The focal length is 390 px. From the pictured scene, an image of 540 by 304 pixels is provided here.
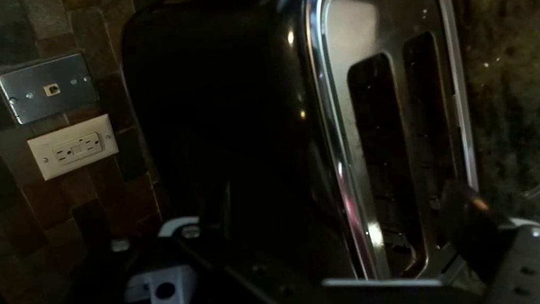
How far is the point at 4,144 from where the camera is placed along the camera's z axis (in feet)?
1.80

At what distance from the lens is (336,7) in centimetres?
18.7

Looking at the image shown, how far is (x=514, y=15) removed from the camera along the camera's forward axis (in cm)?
23.8

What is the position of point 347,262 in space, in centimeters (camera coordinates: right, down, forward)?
(4.1, 5.9, 21.2)

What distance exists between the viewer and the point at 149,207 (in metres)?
0.76

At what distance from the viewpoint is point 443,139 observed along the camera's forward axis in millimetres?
269

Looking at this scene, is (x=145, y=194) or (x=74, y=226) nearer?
(x=74, y=226)

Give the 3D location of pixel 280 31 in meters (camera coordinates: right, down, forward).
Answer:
(0.005, -0.056, 0.185)

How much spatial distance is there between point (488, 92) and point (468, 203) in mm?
158

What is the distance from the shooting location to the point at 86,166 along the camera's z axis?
0.64 meters

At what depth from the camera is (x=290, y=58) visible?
186 millimetres

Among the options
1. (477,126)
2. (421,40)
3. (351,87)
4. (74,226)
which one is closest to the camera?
(351,87)

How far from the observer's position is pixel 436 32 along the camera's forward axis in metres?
0.24

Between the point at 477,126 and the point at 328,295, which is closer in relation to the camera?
the point at 328,295

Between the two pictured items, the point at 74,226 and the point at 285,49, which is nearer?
the point at 285,49

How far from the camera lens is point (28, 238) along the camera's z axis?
0.63m

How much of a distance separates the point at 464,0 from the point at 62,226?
665 millimetres

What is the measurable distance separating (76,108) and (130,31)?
1.255ft

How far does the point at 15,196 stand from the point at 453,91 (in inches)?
24.23

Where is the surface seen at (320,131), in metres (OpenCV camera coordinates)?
(0.024, -0.010, 0.192)

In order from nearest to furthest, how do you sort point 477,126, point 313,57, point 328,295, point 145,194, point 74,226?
1. point 328,295
2. point 313,57
3. point 477,126
4. point 74,226
5. point 145,194

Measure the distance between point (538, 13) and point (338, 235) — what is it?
16.9cm

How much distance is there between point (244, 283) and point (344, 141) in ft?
0.40
